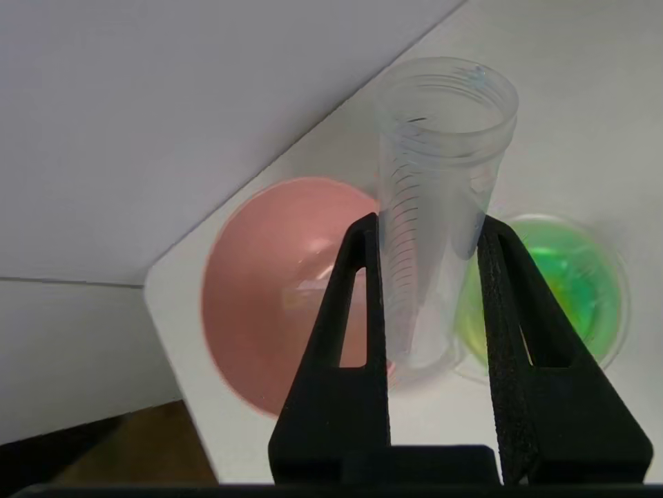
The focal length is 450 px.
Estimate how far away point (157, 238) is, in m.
0.390
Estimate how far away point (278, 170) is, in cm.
38.5
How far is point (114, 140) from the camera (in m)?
0.278
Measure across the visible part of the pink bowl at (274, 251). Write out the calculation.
Physical size ≈ 14.3 cm
Opposite edges: (223, 377), (319, 178)
Apparent size = √((319 - 223)² + (377 - 178)²) = 221 px
